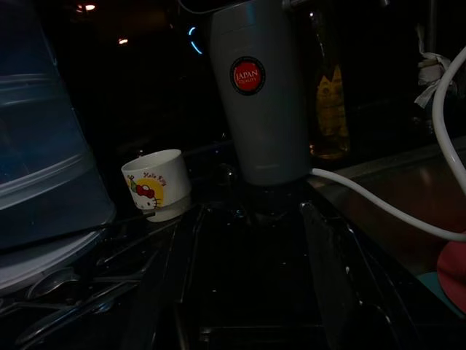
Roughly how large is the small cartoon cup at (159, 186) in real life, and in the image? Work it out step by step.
True size ≈ 7.9 cm
Opposite edges: (132, 195), (187, 177)
Apparent size = √((187 − 132)² + (195 − 177)²) = 58 px
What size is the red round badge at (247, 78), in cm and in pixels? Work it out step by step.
True size ≈ 4.8 cm
Opposite edges: (247, 57), (247, 95)
Apparent size = 95 − 57 = 38 px
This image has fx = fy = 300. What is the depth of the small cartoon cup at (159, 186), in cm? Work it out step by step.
Depth = focal length × true size / apparent size = 300 × 7.9 / 58 = 40.9 cm
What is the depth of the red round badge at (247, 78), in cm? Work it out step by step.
Depth = focal length × true size / apparent size = 300 × 4.8 / 38 = 37.9 cm
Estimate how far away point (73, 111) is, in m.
0.44
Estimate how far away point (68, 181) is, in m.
0.36
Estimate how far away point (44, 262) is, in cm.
35.7
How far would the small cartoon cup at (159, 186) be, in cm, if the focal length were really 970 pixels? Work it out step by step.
Depth = focal length × true size / apparent size = 970 × 7.9 / 58 = 132.1 cm
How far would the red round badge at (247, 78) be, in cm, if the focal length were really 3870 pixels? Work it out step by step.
Depth = focal length × true size / apparent size = 3870 × 4.8 / 38 = 488.8 cm
